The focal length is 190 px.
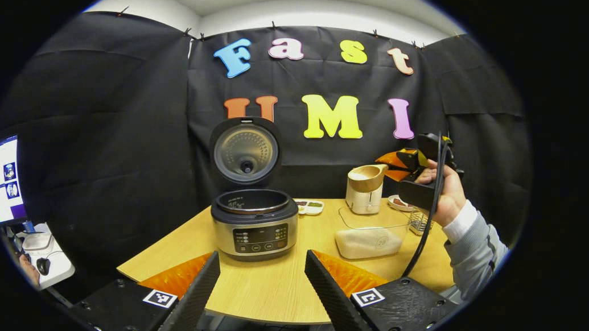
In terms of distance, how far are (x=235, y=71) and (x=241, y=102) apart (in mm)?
282

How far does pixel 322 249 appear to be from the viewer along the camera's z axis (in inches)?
18.36

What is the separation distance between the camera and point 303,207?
0.798 meters

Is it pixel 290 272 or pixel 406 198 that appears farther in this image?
pixel 290 272

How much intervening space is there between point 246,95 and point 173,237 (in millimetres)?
968

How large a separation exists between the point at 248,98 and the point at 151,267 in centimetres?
108.4

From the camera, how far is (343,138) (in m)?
1.046

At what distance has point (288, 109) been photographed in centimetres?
104.0

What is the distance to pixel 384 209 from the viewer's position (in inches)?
30.71

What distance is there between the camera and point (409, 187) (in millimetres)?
221

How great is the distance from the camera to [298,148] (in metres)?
1.050

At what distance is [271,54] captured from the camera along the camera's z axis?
100.1 cm

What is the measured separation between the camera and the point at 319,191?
1.064 metres

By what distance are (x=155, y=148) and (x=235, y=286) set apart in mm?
904

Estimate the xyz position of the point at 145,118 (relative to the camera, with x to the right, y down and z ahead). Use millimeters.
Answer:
(-792, -314, 712)

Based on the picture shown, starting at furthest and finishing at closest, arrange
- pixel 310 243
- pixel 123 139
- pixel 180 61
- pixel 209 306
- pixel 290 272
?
pixel 180 61 → pixel 123 139 → pixel 310 243 → pixel 290 272 → pixel 209 306

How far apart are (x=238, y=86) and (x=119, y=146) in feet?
2.698

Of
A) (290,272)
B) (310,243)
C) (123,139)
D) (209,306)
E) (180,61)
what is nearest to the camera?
(209,306)

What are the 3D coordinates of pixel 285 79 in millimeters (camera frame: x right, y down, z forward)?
(-35, -617, 1025)

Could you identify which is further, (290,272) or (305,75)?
(305,75)

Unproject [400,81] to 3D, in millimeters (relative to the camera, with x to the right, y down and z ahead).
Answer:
(768, -671, 985)

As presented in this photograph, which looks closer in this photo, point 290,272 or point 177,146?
point 290,272

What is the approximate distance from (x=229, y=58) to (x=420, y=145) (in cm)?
127.9
